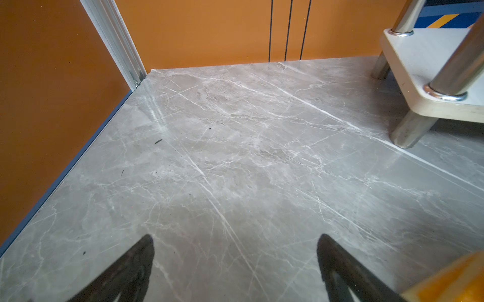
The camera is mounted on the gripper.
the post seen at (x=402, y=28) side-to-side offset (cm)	25.0 to the right
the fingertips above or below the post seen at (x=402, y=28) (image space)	below
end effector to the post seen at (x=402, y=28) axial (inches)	9.2
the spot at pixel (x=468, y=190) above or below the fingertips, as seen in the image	above
